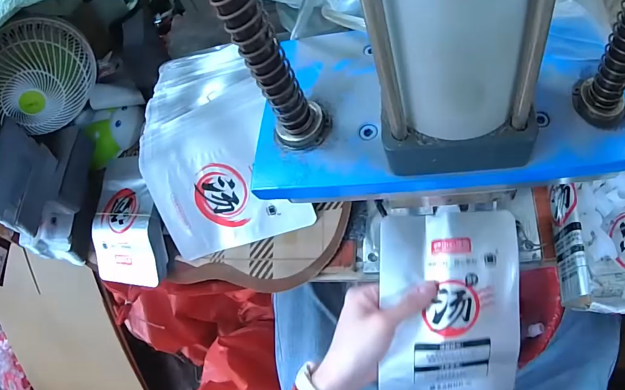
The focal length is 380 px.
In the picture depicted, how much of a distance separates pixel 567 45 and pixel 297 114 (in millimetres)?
172

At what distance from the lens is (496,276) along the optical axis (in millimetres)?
305

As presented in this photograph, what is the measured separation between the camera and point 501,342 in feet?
0.98

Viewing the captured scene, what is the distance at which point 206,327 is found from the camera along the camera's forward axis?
1061 mm

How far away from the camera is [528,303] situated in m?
0.59

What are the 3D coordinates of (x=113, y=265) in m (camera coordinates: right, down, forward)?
(-0.307, 0.112, 0.518)

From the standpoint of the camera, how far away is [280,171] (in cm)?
22.0

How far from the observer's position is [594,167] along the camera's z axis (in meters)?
0.16

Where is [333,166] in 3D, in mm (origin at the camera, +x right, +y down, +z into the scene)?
(11, -16, 210)

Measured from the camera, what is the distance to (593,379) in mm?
378

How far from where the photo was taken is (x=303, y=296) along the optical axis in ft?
1.72

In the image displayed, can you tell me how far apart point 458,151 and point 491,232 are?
0.18m

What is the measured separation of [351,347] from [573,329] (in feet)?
1.23

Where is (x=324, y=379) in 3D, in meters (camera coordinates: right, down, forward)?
(0.003, 0.161, 0.305)

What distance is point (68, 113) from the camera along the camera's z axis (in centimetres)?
51.2
